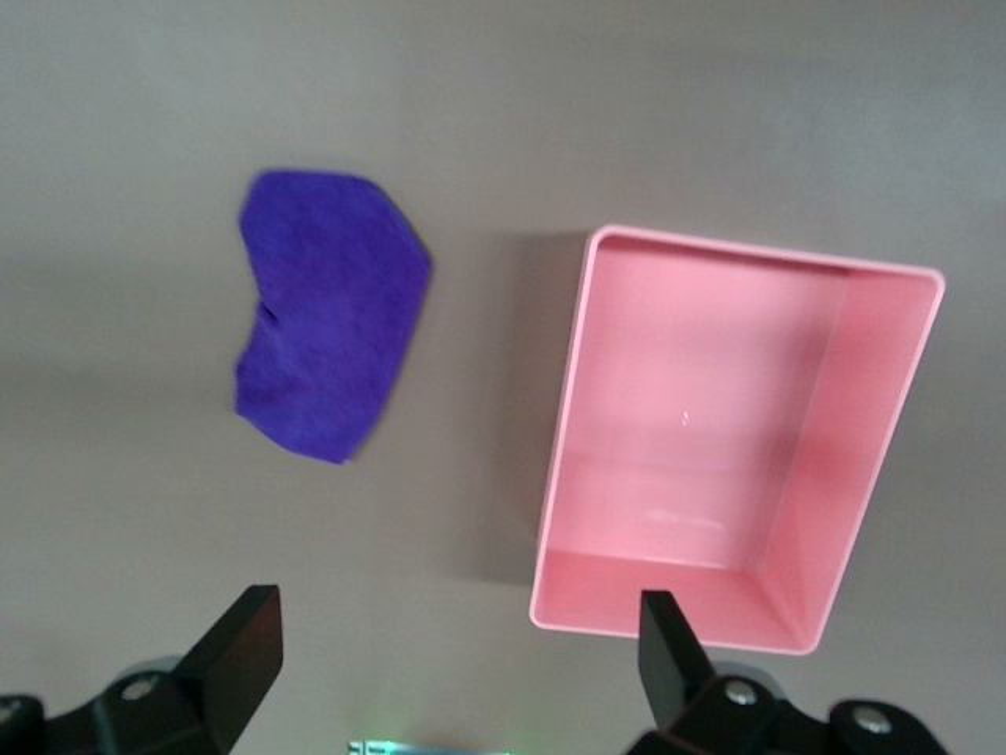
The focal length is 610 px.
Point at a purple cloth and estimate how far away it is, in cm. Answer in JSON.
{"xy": [340, 266], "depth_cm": 50.1}
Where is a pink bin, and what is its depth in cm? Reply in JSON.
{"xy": [739, 376], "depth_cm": 52.8}
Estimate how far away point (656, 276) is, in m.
0.50
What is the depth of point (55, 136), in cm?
47.6
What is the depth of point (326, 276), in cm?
50.3
